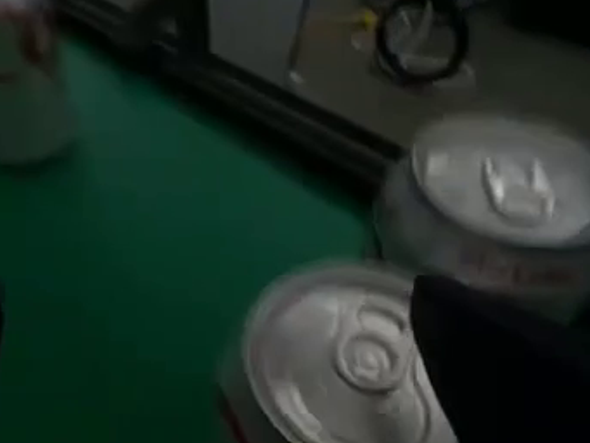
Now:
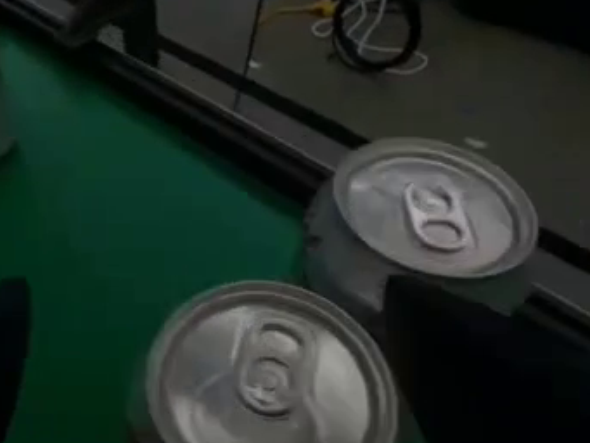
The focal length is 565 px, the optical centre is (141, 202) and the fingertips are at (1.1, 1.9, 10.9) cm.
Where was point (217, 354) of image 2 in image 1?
[315, 333]
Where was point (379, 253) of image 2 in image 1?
[461, 225]
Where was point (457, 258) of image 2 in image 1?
[541, 229]
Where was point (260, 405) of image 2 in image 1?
[361, 383]
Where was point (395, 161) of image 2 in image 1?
[473, 135]
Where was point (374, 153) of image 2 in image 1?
[450, 127]
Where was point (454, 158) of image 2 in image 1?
[534, 131]
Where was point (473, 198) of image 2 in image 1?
[555, 170]
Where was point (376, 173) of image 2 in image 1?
[454, 146]
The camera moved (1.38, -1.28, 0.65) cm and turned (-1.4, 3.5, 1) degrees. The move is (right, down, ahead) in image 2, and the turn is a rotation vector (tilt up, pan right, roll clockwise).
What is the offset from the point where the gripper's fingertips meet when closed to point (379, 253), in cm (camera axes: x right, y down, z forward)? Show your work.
Match in image 1: (461, 225)
Lens distortion: small
With the camera's turn undone = (461, 225) rotated by (1.4, -3.5, -1) degrees = (417, 206)
Shift in y = 206 - 253 = -47 px
Pixels from centre = 206 - 202 = 4 px
Depth = (focal length * move down - pixels from centre * move ahead) / shift = (565 * (-1.28) - 4 * 0.65) / (-47) = (-723.2 - 2.6) / (-47) = -725.8 / (-47) = 15.4 cm
Right of the camera = (x - centre x) * depth / focal length = (379 - 141) * 15.4 / 565 = 6.5 cm
Down from the camera = (y - centre y) * depth / focal length = (253 - 202) * 15.4 / 565 = 1.4 cm
From the fingertips = (right, down, depth) - fingertips = (6.5, 1.4, 15.4) - (1.1, 1.9, 10.9) = (5.4, -0.5, 4.5) cm
Between the fingers? no
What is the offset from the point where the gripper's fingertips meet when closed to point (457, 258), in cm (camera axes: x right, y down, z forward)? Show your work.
Match in image 1: (541, 229)
Lens distortion: small
With the camera's turn undone = (541, 229) rotated by (1.4, -3.5, -1) degrees = (491, 208)
Shift in y = 208 - 258 = -50 px
Pixels from centre = 208 - 202 = 6 px
Depth = (focal length * move down - pixels from centre * move ahead) / shift = (565 * (-1.28) - 6 * 0.65) / (-50) = (-723.2 - 3.9) / (-50) = -727.1 / (-50) = 14.5 cm
Right of the camera = (x - centre x) * depth / focal length = (457 - 141) * 14.5 / 565 = 8.1 cm
Down from the camera = (y - centre y) * depth / focal length = (258 - 202) * 14.5 / 565 = 1.4 cm
From the fingertips = (right, down, depth) - fingertips = (8.1, 1.4, 14.5) - (1.1, 1.9, 10.9) = (7.0, -0.5, 3.6) cm
Between the fingers? no
